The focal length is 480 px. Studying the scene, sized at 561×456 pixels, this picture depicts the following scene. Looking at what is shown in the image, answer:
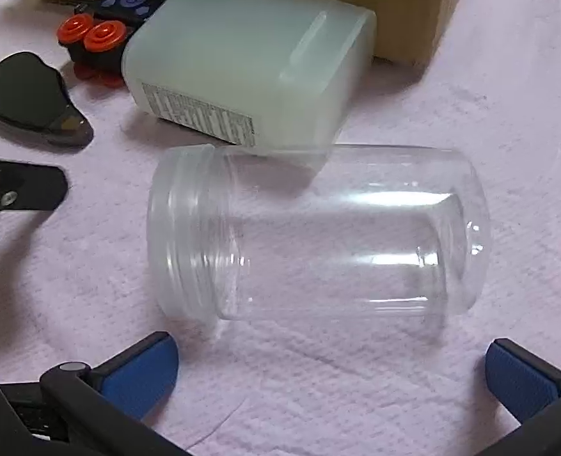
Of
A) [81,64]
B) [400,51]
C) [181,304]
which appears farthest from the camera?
[81,64]

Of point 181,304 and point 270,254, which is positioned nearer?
point 181,304

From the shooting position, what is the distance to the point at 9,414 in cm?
7.0

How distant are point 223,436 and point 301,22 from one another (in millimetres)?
144

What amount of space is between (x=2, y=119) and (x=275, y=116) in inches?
5.63

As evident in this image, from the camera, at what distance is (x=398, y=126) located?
18.7 centimetres

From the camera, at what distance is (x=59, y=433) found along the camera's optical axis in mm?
85

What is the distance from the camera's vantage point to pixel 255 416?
0.143 metres

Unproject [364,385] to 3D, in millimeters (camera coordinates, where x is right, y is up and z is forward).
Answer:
(26, -50, 144)

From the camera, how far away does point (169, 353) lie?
0.131 m

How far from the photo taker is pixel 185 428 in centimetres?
14.3

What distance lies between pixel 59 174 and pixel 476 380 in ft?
0.557

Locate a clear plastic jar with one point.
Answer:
[318,238]

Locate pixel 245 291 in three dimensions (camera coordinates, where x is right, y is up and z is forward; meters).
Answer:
(-0.012, -0.021, 0.157)

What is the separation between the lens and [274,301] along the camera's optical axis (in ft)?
0.511

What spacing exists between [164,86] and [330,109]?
62 millimetres

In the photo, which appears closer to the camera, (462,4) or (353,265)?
(353,265)

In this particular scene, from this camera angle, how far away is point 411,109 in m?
0.190
